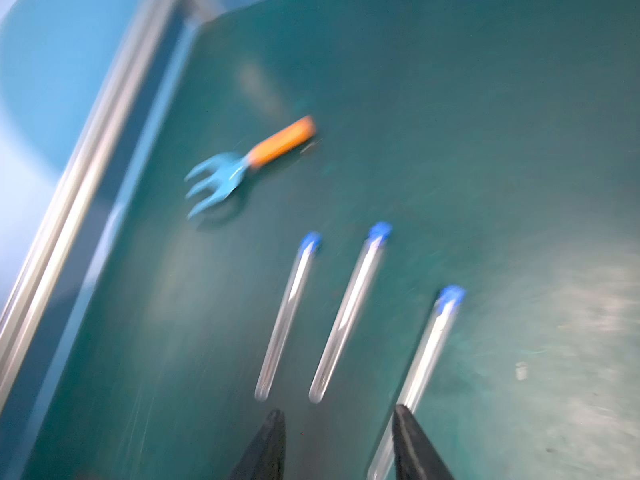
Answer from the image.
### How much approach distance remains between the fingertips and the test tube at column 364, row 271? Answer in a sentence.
Along the gripper's pointing direction, the test tube at column 364, row 271 lies ahead of the fingertips by 16.9 centimetres.

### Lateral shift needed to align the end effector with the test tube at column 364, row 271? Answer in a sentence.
The left-right offset of the test tube at column 364, row 271 with respect to the end effector is 2.7 centimetres right.

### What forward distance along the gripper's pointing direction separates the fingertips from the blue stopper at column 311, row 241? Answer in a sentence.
The approach-axis offset between the TCP and the blue stopper at column 311, row 241 is 21.3 centimetres.

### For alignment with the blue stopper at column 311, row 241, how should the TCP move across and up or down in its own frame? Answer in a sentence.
To line the gripper up with the blue stopper at column 311, row 241 in its own frame, it should move 2.8 centimetres left and 2.8 centimetres down.

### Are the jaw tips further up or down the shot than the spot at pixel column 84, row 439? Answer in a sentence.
In the shot, the jaw tips appear further up.

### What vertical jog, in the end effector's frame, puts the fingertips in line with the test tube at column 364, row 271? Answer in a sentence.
The gripper's vertical error to the test tube at column 364, row 271, expressed in its own frame, is 4.0 centimetres down.

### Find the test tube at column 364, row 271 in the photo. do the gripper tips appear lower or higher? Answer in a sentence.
In the photo, the gripper tips appear lower than the test tube at column 364, row 271.

